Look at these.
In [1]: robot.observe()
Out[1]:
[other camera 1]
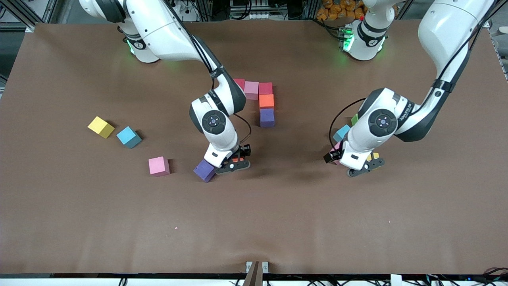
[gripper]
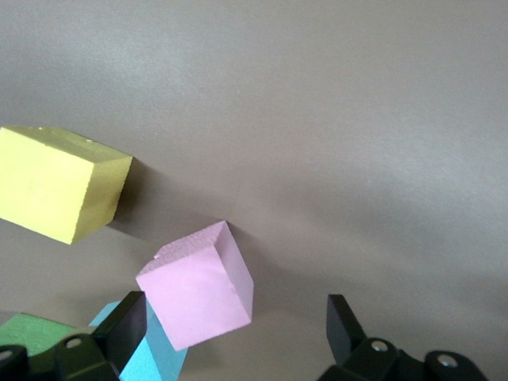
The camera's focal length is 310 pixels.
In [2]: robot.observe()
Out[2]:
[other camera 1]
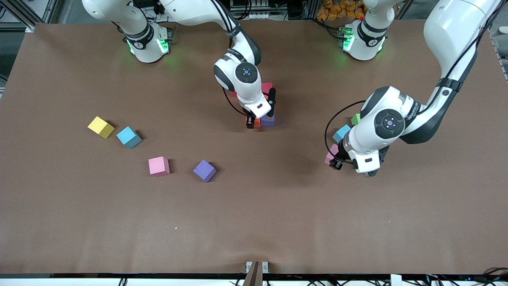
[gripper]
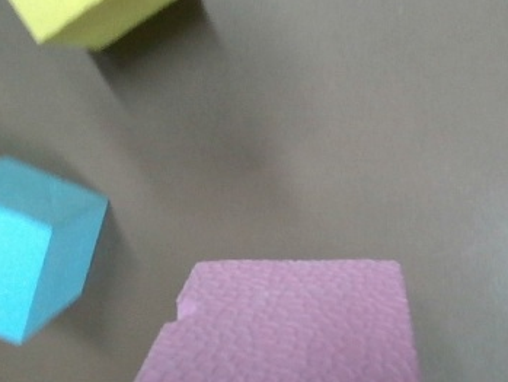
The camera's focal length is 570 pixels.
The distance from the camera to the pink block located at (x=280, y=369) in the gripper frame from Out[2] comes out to 4.6 inches.
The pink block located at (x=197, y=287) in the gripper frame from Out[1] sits 8.1 inches from the camera.
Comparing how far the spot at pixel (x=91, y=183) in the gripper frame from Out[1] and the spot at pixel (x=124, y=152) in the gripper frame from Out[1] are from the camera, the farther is the spot at pixel (x=124, y=152) in the gripper frame from Out[1].
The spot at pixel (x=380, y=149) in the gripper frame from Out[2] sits 11.2 inches from the camera.
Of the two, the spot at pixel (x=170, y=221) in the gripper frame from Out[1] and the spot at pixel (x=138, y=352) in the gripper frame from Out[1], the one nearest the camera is the spot at pixel (x=138, y=352) in the gripper frame from Out[1].
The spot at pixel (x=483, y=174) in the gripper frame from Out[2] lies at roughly 10.9 inches from the camera.
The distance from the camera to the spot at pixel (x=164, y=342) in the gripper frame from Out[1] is 9.3 inches.
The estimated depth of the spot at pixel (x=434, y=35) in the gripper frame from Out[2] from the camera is 10.6 inches.
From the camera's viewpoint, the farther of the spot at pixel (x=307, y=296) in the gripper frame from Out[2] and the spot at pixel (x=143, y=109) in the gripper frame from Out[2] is the spot at pixel (x=143, y=109) in the gripper frame from Out[2].
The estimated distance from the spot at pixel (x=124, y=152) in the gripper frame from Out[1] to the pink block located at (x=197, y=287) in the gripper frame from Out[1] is 4.9 inches.
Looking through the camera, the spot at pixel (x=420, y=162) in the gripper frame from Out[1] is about 9.7 inches away.
